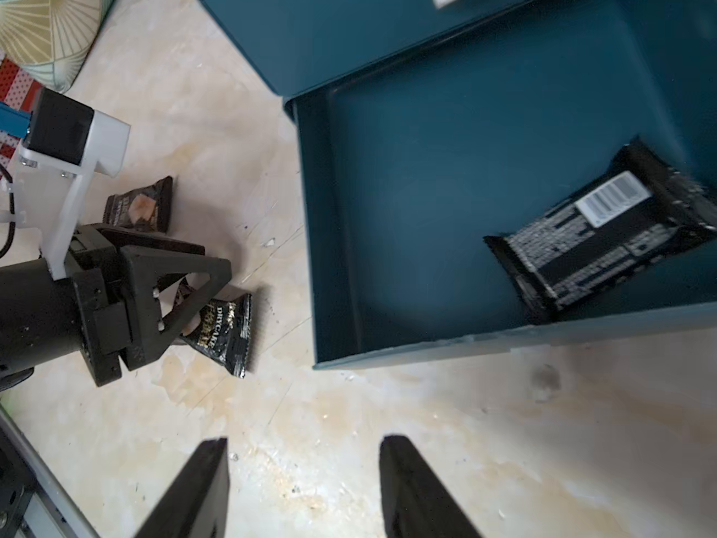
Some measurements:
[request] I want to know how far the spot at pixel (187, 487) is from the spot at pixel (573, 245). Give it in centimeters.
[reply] 19.5 centimeters.
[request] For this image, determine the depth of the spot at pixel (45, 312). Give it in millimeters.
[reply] 177 millimeters.
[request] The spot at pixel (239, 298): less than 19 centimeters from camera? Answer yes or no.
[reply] No.
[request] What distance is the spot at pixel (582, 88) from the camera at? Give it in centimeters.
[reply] 23.0 centimeters.
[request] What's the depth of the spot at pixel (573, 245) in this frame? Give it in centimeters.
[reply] 20.0 centimeters.
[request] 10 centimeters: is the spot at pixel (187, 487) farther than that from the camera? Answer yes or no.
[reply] No.
